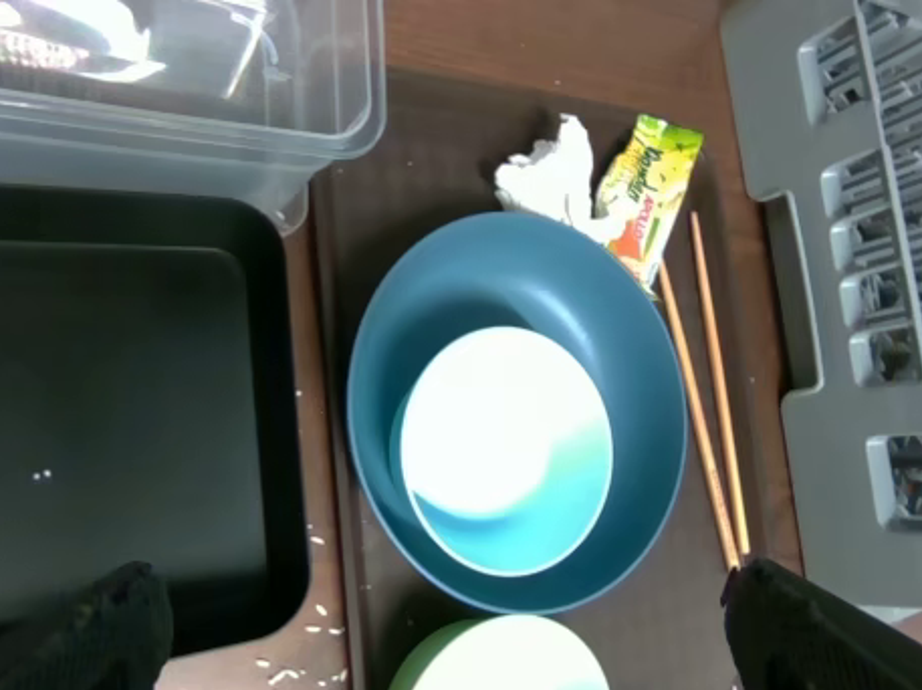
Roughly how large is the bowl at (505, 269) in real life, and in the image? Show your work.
Actual span ~ 20.0 cm
Opposite edges: (515, 214), (515, 612)
Span in the image = 612 - 214 = 398 px
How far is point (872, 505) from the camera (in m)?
0.433
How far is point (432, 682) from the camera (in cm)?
29.1
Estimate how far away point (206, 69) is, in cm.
32.5
